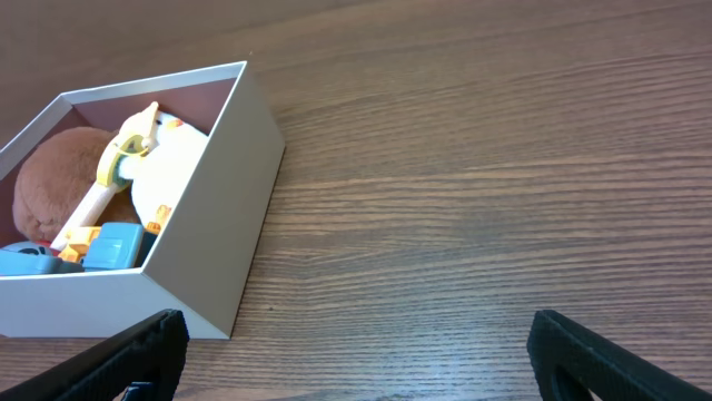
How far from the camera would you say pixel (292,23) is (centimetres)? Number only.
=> 56
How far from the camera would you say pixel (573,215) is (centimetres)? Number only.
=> 25
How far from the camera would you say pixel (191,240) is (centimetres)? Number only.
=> 21
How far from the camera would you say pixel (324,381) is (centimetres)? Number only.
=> 21
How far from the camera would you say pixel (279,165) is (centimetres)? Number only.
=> 34
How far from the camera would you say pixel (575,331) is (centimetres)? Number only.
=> 8
